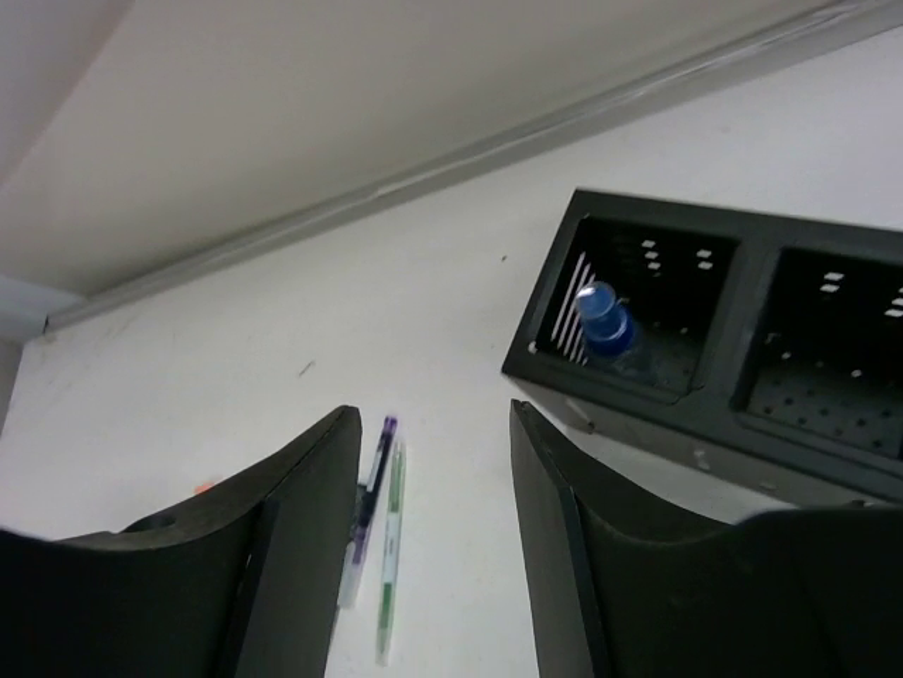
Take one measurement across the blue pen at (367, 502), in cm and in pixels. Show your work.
Real size ≈ 14.1 cm
Edge pixels: (343, 606), (388, 417)
Apparent size = √((388 - 343)² + (606 - 417)²) = 194 px
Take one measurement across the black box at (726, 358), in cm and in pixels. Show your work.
Real size ≈ 10.4 cm
Edge pixels: (700, 440), (774, 215)
Apparent size = √((774 - 700)² + (440 - 215)²) = 237 px
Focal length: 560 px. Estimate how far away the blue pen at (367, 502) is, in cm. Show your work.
Distance from the camera = focal length × real size / apparent size = 560 × 14.1 / 194 = 40.7 cm
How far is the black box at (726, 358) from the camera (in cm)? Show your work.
Distance from the camera = focal length × real size / apparent size = 560 × 10.4 / 237 = 24.6 cm
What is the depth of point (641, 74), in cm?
46.8
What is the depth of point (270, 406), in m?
0.507
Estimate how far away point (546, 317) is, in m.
0.275
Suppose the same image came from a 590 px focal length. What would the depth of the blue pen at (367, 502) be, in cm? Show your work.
Distance from the camera = focal length × real size / apparent size = 590 × 14.1 / 194 = 42.9 cm
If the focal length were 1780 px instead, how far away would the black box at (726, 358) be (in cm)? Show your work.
Distance from the camera = focal length × real size / apparent size = 1780 × 10.4 / 237 = 78.1 cm
